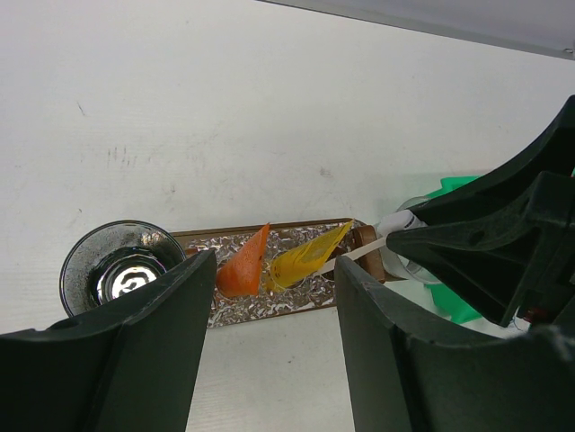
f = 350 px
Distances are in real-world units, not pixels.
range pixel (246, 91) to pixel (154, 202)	189 mm.
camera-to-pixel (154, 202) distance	389 mm.
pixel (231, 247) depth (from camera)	311 mm.
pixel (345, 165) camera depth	482 mm.
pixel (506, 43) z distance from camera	672 mm.
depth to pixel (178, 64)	437 mm.
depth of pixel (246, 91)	459 mm.
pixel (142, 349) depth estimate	79 mm.
